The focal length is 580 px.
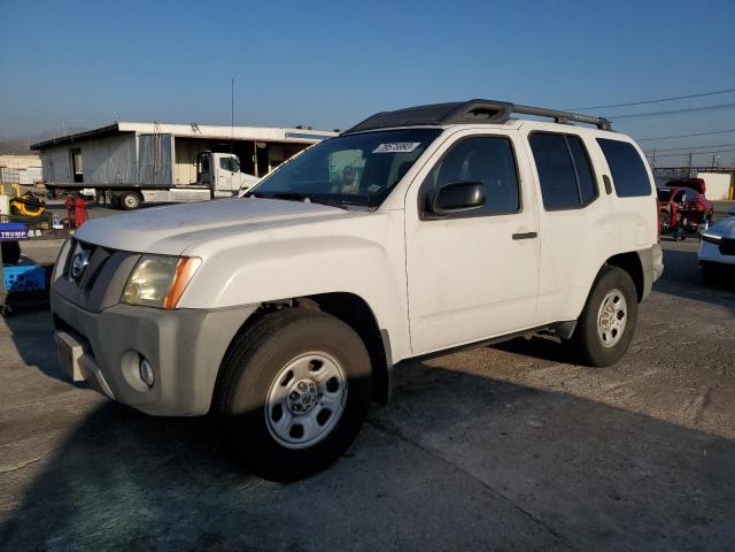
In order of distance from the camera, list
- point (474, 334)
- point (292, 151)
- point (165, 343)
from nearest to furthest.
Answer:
point (165, 343) → point (474, 334) → point (292, 151)

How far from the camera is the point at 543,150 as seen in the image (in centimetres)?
423

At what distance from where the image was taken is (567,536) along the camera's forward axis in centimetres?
257

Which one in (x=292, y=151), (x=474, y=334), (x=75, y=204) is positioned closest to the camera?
(x=474, y=334)

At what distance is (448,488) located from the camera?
9.63 ft

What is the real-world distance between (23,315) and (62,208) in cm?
2726

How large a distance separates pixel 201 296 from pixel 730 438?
10.8ft

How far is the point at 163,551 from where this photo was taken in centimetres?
241

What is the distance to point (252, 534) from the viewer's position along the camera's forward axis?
2.53m

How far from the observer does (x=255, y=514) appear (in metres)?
2.67

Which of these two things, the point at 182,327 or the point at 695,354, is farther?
the point at 695,354

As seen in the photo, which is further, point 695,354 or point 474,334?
point 695,354

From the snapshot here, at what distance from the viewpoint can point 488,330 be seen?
382 centimetres

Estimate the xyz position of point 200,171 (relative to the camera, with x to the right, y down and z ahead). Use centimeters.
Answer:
(-841, -523, 2905)

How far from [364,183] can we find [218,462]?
6.08 feet

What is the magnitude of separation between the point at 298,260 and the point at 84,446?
1754 millimetres

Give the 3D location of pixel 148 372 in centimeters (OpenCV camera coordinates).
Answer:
(-100, 44, 264)

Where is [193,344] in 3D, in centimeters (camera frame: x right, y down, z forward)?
(-77, 30, 257)

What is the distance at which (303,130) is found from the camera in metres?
38.7

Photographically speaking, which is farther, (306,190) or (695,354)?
(695,354)

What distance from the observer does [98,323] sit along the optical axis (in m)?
2.74

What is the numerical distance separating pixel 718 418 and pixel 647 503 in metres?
1.47

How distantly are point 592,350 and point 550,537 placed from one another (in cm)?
238
